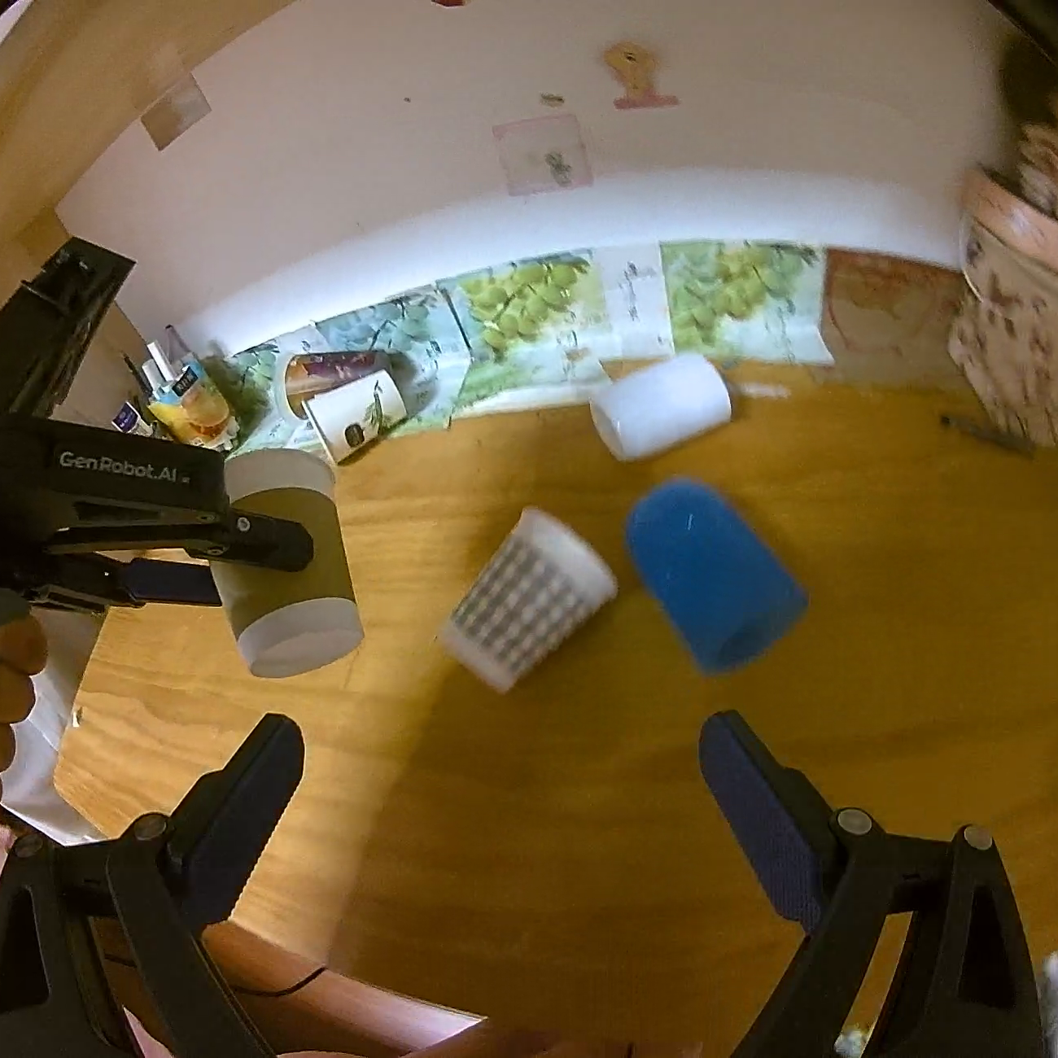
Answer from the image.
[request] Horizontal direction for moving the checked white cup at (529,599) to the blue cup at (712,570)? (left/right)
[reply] right
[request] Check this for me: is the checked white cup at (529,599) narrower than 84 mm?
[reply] yes
